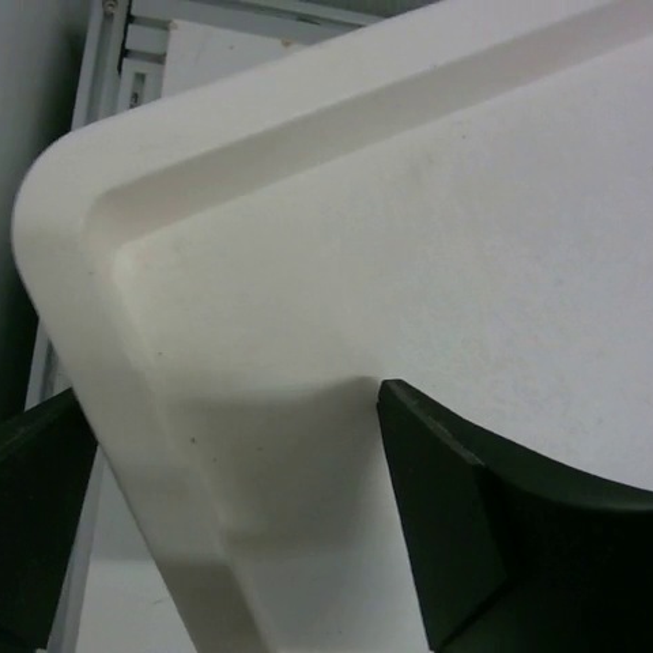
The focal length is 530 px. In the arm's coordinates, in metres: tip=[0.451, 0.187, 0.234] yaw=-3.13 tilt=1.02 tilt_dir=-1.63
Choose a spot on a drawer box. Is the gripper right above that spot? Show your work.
Drawer box: pixel (431, 231)
Spot straight below the gripper: (237, 392)
Error right in the image ≈ 0.056 m
Error up in the image ≈ 0.046 m
Image right, in the arm's axes = (cos(yaw), sin(yaw)) = (cos(-3.13), sin(-3.13)) = (-1.000, -0.012)
Image up, in the arm's axes = (-sin(yaw), cos(yaw)) = (0.012, -1.000)
Move = error right * image right + error up * image up = 0.056 * (-1.000, -0.012) + 0.046 * (0.012, -1.000) = (-0.055, -0.047) m
New position = tip + move = (0.451, 0.187) + (-0.055, -0.047) = (0.396, 0.140) m
Length of the move = sqrt((-0.055)^2 + (-0.047)^2) = 0.072 m
Lined up (within 0.02 m)? 0.072 >= 0.02, so no
